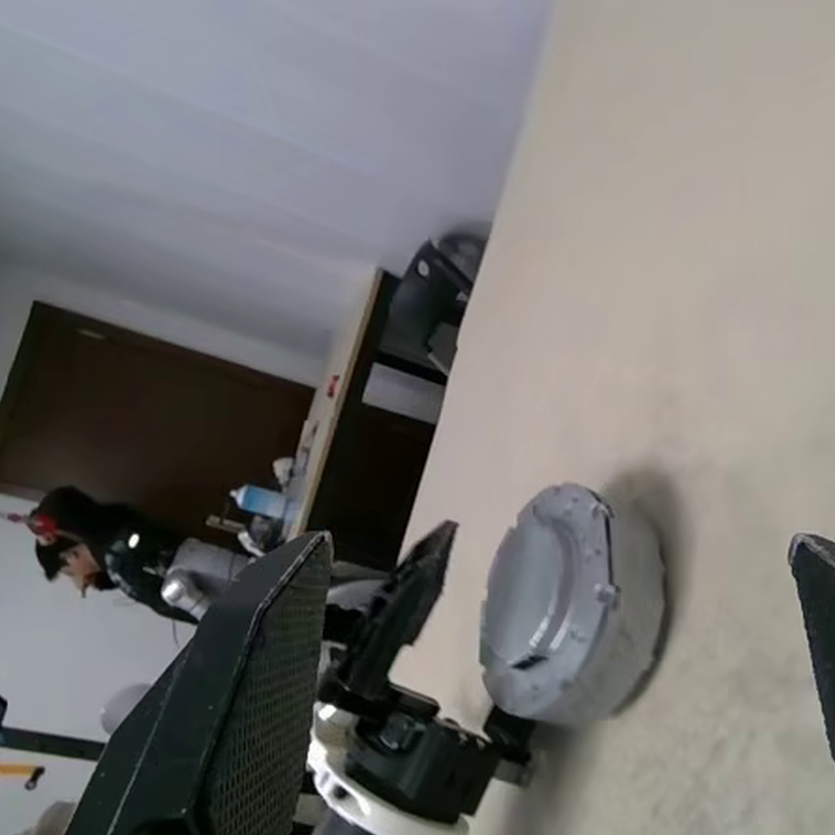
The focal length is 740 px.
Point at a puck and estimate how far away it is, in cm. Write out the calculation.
Position in the image: (571, 603)
Endpoints: (551, 722), (597, 492)
Size in pixels = √((597 − 551)² + (722 − 492)²) = 235 px
Physical size ≈ 7.8 cm
Distance from the camera = focal length × physical size ÷ size in pixels = 740 × 7.8 ÷ 235 = 24.6 cm
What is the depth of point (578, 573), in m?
0.240
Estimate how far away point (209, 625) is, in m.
0.076
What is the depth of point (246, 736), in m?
0.069
